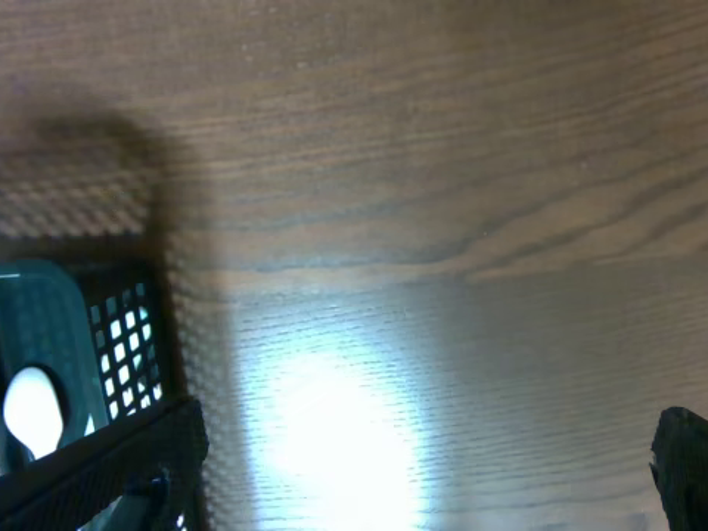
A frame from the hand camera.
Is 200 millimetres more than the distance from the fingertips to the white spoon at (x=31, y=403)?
No.
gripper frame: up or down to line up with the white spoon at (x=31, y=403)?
Down.
